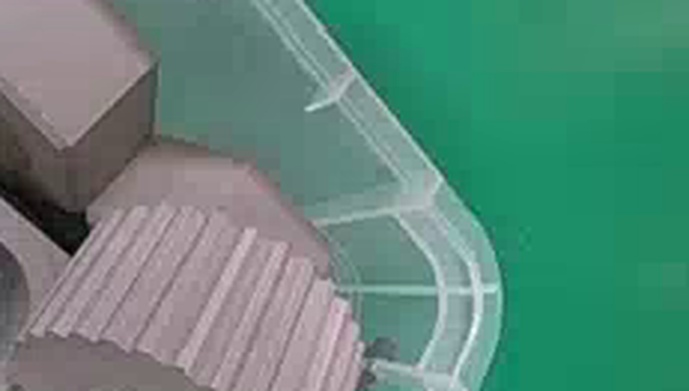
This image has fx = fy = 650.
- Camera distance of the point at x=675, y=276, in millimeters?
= 611
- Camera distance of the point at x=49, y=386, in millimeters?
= 189
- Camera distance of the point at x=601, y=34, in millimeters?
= 587
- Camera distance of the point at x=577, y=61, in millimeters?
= 559
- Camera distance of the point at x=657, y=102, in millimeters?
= 631
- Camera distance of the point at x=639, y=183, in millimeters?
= 594
